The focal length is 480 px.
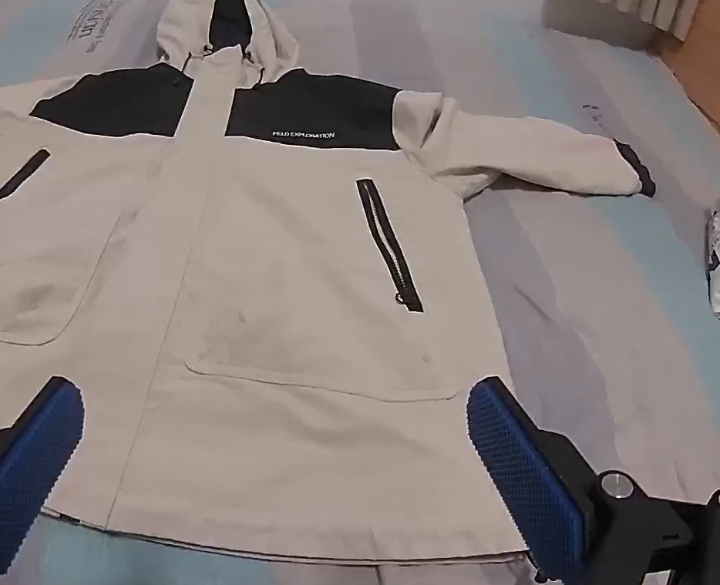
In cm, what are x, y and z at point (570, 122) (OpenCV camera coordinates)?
(39.6, -29.7, 77.3)

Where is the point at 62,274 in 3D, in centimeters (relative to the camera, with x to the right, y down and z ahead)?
(-24.0, -1.1, 33.3)

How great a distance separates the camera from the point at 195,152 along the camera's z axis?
493mm

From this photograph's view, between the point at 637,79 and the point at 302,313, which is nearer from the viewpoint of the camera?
the point at 302,313

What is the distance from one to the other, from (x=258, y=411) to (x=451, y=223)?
282 millimetres

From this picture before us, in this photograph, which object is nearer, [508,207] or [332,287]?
[332,287]

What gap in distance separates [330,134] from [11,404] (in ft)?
1.514

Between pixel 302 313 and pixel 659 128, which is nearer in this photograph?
pixel 302 313

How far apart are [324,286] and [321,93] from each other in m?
0.354

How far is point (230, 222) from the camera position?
1.381 ft

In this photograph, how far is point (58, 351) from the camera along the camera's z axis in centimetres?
29.0

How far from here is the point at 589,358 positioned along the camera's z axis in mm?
404

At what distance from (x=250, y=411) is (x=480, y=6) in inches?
46.25

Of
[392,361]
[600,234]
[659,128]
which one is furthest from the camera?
[659,128]

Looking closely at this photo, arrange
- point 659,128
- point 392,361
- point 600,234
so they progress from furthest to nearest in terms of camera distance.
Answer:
1. point 659,128
2. point 600,234
3. point 392,361

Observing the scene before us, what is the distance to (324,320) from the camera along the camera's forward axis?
36.3cm

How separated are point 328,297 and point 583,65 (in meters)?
0.984

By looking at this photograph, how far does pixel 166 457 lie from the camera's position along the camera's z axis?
26.6cm

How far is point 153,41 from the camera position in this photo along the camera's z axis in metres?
0.698

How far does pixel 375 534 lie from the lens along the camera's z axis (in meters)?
0.260

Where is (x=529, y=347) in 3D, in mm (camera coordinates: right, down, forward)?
(151, 50, 401)

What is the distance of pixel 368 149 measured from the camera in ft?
1.822

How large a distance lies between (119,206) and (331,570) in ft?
1.203
